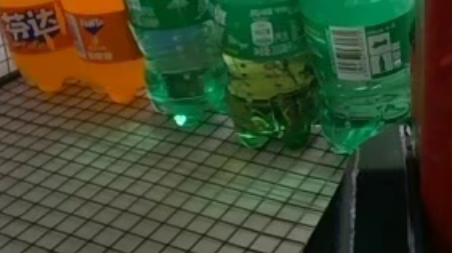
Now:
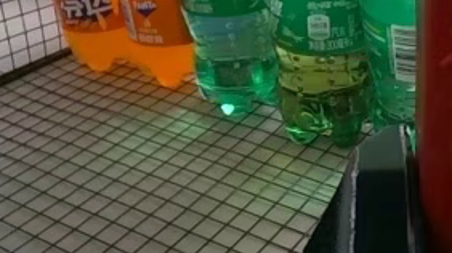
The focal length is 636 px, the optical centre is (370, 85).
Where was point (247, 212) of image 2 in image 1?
[203, 215]
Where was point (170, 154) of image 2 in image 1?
[125, 166]
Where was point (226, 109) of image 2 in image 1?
[179, 120]
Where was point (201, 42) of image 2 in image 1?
[150, 56]
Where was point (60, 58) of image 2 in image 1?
[8, 81]
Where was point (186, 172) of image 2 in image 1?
[142, 182]
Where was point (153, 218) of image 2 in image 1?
[110, 228]
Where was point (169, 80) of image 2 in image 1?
[121, 96]
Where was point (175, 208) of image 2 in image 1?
[132, 218]
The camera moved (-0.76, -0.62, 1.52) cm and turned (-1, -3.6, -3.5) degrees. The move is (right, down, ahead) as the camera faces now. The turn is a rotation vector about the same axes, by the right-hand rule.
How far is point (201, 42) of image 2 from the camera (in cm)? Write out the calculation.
In image 1: (150, 56)
Lens distortion: small
With the camera's turn undone = (150, 56) rotated by (1, 3.6, 3.5) degrees = (196, 34)
Disparity in y = 34 - 42 = -8 px, too small to triangulate
Estimated depth ~ 36.7 cm
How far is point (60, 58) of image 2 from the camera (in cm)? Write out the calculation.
In image 1: (8, 81)
Lens distortion: small
With the camera's turn undone = (8, 81) rotated by (1, 3.6, 3.5) degrees = (60, 50)
Disparity in y = 50 - 58 = -8 px, too small to triangulate
Estimated depth ~ 46.0 cm
